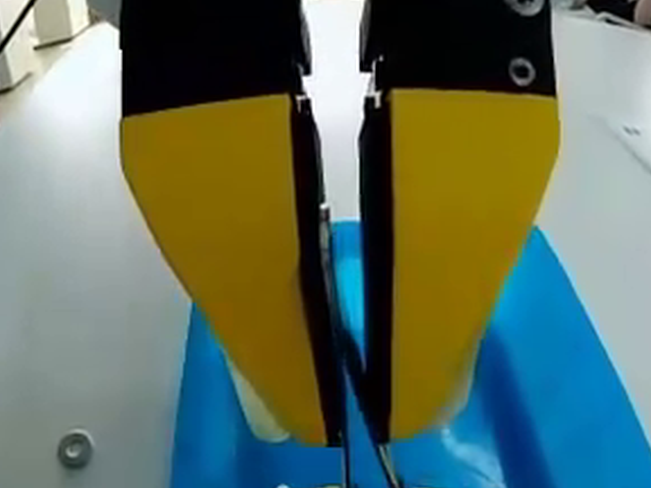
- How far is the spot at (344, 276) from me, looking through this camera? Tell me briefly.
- Depth: 17.4 cm.
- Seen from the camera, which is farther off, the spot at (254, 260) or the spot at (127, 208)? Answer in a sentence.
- The spot at (127, 208) is further.
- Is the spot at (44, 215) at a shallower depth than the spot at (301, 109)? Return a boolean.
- false
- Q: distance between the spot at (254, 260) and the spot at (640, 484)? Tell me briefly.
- roughly 11.4 cm
